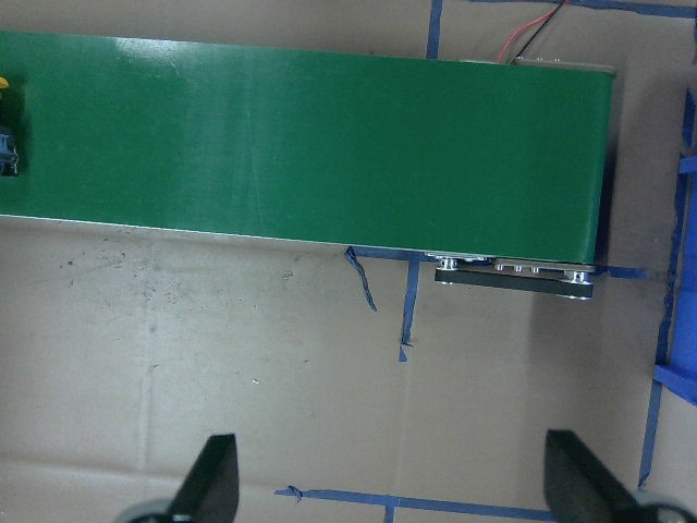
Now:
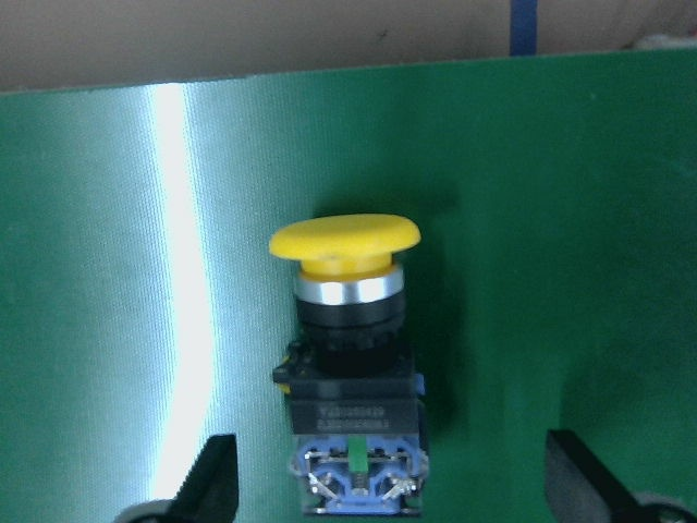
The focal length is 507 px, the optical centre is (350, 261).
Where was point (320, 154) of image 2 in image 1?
[346, 84]
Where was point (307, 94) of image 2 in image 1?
[344, 62]
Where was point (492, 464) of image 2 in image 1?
[397, 213]
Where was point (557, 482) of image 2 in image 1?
on the gripper
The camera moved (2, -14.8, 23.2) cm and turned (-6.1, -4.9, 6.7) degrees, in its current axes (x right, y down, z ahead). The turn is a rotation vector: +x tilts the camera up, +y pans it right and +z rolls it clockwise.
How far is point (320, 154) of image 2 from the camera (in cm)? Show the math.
Same point in image 1: (346, 84)
Lens distortion: small
Corrected for the turn = (346, 84) rotated by (6.1, 4.9, -6.7) degrees = (365, 20)
Shift in y = 20 - 154 = -134 px
Pixels from centre = 20 - 261 = -241 px
Depth = (focal length · move down - pixels from centre · move ahead) / shift = (507 · (-14.8) - (-241) · 23.2) / (-134) = (-7503.6 - (-5591.2)) / (-134) = -1912.4 / (-134) = 14.3 cm
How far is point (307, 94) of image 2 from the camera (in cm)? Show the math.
Same point in image 1: (344, 62)
Lens distortion: small
Corrected for the turn = (344, 62) rotated by (6.1, 4.9, -6.7) degrees = (360, -4)
Shift in y = -4 - 94 = -98 px
Pixels from centre = -4 - 261 = -265 px
Depth = (focal length · move down - pixels from centre · move ahead) / shift = (507 · (-14.8) - (-265) · 23.2) / (-98) = (-7503.6 - (-6148)) / (-98) = -1355.6 / (-98) = 13.8 cm
